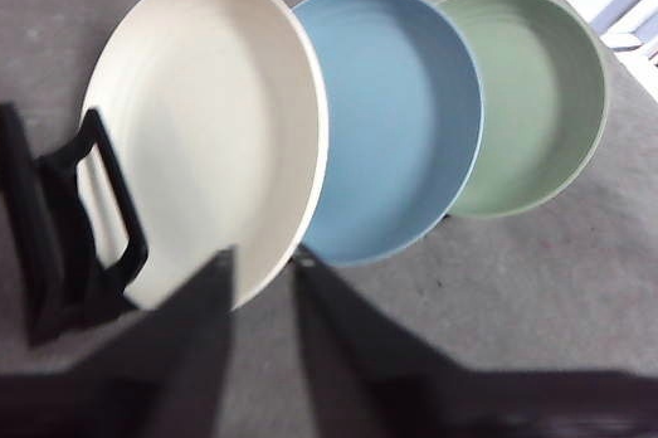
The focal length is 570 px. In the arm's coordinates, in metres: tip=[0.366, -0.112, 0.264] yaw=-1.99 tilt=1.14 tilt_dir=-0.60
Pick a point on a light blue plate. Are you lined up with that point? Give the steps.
Light blue plate: pixel (399, 68)
Spot straight below the gripper: below the picture
Error right in the picture ≈ 0.142 m
Error up in the picture ≈ 0.248 m
Picture right, in the arm's axes = (cos(yaw), sin(yaw)) = (cos(-1.99), sin(-1.99)) = (-0.407, -0.913)
Picture up, in the arm's axes = (-sin(yaw), cos(yaw)) = (0.913, -0.407)
Move = error right · picture right + error up · picture up = 0.142 · (-0.407, -0.913) + 0.248 · (0.913, -0.407) = (0.169, -0.231) m
New position = tip + move = (0.366, -0.112) + (0.169, -0.231) = (0.535, -0.343) m
Length of the move = √(0.169² + (-0.231)²) = 0.286 m
Lined up (within 0.02 m)? 0.286 ≥ 0.02, so no
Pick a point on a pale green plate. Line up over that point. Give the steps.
Pale green plate: pixel (536, 52)
Spot straight below the gripper: below the picture
Error right in the picture ≈ 0.277 m
Error up in the picture ≈ 0.314 m
Picture right, in the arm's axes = (cos(yaw), sin(yaw)) = (cos(-1.99), sin(-1.99)) = (-0.407, -0.913)
Picture up, in the arm's axes = (-sin(yaw), cos(yaw)) = (0.913, -0.407)
Move = error right · picture right + error up · picture up = 0.277 · (-0.407, -0.913) + 0.314 · (0.913, -0.407) = (0.174, -0.381) m
New position = tip + move = (0.366, -0.112) + (0.174, -0.381) = (0.540, -0.493) m
Length of the move = √(0.174² + (-0.381)²) = 0.419 m
Lined up before the move (within 0.02 m)? 0.419 ≥ 0.02, so no
